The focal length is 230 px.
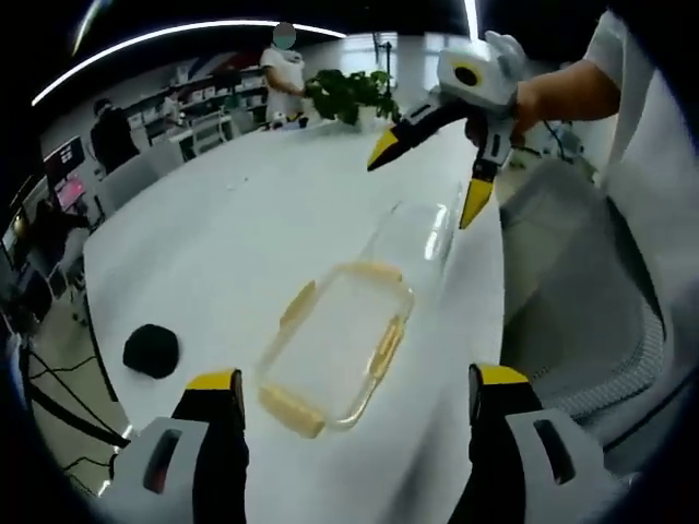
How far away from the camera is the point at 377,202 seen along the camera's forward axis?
1.377ft

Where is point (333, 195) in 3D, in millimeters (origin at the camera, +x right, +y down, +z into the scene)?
(-43, -131, 439)

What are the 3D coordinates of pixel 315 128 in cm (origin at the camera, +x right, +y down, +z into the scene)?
(-19.2, -64.1, 95.8)

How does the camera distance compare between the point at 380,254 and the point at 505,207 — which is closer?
the point at 380,254

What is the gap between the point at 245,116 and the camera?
187.2 cm

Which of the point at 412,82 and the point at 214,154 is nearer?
the point at 214,154

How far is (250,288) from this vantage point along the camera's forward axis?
275mm

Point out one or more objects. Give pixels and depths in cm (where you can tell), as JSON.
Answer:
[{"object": "lid", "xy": [338, 345], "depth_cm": 22.1}, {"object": "grey mesh chair", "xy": [579, 284]}, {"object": "green plant", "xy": [350, 94], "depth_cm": 70.3}, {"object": "white table", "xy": [220, 239], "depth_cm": 35.0}]

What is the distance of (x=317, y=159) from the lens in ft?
1.97

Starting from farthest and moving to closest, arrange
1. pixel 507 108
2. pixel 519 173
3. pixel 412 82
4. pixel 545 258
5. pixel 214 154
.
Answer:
1. pixel 412 82
2. pixel 519 173
3. pixel 214 154
4. pixel 545 258
5. pixel 507 108

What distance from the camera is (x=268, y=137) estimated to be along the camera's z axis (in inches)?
35.46

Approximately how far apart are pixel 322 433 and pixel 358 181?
463mm

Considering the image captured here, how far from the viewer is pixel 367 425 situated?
0.16 m

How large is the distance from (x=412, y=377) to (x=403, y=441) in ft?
0.21

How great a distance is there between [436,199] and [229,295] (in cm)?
40.1

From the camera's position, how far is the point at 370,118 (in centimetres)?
79.3

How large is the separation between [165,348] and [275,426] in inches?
5.98

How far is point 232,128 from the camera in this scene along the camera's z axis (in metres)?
2.19
